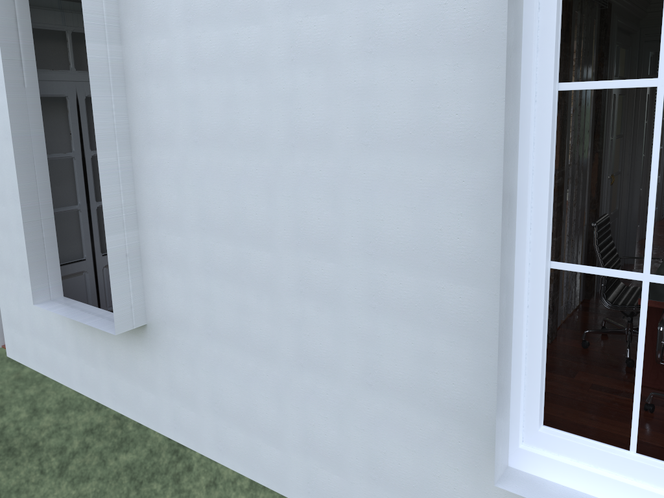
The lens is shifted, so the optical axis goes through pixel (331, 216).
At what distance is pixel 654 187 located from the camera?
5.25 ft

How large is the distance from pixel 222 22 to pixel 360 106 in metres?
0.85

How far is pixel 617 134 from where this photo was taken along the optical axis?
6.25 meters

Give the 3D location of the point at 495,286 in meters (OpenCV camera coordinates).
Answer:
(0.58, 0.25, 2.04)

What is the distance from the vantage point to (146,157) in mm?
3136

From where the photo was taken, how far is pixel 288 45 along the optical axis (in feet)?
7.93

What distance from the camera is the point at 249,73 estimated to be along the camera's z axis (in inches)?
102

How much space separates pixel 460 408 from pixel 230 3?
6.49 ft

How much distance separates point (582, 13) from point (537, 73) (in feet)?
11.5

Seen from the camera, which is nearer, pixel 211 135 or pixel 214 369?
pixel 211 135

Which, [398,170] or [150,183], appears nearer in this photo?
[398,170]

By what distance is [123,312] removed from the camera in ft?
10.7

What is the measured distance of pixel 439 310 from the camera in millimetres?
2191

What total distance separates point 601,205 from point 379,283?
163 inches

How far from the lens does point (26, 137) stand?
3666mm

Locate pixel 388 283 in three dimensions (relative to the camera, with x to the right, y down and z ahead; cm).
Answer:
(23, 27, 231)

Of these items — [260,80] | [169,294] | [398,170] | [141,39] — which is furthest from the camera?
[169,294]

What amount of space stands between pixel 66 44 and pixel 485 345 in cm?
440

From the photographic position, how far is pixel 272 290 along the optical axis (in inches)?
107

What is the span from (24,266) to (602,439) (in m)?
4.05

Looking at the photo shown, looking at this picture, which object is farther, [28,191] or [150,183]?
[28,191]

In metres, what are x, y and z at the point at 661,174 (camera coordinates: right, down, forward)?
(5.21, -0.67, 9.08)

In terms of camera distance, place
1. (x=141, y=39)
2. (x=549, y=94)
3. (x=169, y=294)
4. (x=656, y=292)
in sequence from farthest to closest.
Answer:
(x=656, y=292), (x=169, y=294), (x=141, y=39), (x=549, y=94)
